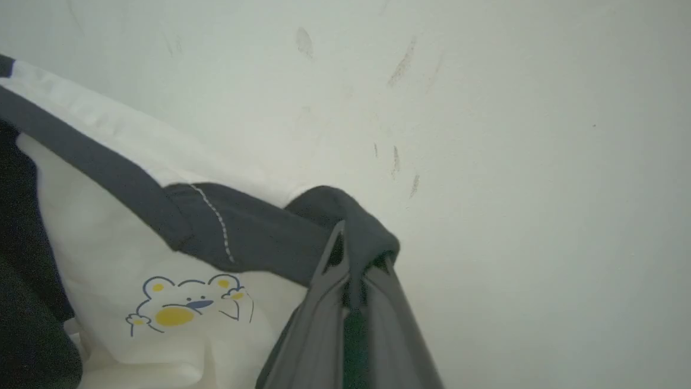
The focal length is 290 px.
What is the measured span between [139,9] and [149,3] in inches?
0.41

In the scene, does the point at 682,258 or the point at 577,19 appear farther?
the point at 682,258

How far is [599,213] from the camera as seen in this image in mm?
159

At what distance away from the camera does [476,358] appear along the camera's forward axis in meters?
0.215

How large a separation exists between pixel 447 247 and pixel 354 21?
0.491 ft

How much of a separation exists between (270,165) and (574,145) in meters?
0.186

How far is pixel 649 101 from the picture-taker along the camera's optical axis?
5.31 inches

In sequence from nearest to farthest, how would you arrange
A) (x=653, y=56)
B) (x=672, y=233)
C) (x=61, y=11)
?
(x=653, y=56)
(x=672, y=233)
(x=61, y=11)

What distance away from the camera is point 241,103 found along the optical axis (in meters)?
0.199

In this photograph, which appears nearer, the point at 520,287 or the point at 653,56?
the point at 653,56

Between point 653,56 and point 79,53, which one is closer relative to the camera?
point 653,56

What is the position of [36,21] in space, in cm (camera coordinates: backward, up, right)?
(-22.9, 14.1, -25.1)

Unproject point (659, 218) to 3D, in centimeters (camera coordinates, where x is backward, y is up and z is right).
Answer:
(-15.0, -1.3, 17.5)

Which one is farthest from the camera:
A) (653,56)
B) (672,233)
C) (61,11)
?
(61,11)

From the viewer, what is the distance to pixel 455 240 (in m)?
0.189

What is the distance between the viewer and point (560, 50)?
0.139 metres

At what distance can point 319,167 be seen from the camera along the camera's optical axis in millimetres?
199

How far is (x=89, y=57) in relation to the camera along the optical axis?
224 mm

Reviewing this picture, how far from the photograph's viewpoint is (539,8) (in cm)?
13.6

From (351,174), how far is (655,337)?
0.732 ft

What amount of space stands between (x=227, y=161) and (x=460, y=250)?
17.3 cm

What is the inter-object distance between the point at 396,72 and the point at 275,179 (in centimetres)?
10.8

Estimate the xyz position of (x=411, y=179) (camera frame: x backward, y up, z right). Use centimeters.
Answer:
(-18.4, 0.9, 4.1)
